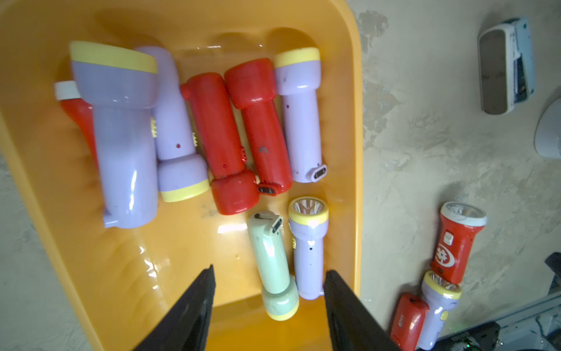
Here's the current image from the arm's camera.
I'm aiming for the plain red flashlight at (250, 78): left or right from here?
Going by the photo, left.
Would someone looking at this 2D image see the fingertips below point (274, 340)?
No.
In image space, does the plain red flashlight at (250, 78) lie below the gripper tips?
No.
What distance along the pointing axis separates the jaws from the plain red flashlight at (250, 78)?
Roughly 12 centimetres.
